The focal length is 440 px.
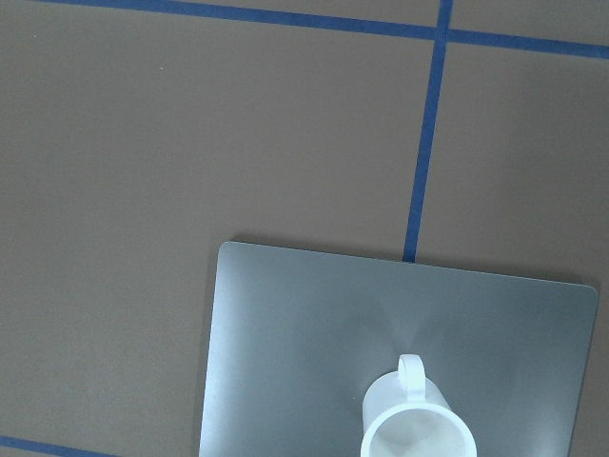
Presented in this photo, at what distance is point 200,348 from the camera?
1.228ft

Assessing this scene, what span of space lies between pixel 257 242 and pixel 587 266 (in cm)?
26.3

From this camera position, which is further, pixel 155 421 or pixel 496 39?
pixel 155 421

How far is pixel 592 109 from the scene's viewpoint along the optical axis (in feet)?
1.10

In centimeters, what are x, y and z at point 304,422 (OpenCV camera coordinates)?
(0.0, 15.6, 36.1)

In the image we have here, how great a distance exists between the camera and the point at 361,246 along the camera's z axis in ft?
1.17

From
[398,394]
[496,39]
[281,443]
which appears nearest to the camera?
[398,394]

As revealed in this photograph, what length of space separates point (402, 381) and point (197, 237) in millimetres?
196

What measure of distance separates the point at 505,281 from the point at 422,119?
14.1 centimetres

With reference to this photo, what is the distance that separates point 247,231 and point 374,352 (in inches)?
5.54

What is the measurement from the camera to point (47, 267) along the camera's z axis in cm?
37.7

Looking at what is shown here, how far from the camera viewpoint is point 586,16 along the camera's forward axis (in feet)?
1.09

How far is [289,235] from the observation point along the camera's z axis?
36.1 cm

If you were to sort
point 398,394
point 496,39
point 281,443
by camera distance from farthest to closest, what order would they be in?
point 281,443
point 496,39
point 398,394

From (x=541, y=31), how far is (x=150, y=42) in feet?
1.00

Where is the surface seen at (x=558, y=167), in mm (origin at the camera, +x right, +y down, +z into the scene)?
(196, -50, 342)

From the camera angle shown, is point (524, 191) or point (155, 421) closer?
point (524, 191)

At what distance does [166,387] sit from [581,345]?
0.34 meters

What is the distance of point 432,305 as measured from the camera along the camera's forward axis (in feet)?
1.14

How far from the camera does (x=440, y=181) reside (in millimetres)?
349

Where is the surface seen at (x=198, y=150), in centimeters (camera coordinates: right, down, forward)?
(-8.7, -6.5, 36.0)

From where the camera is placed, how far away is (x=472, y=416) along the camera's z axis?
1.151 feet
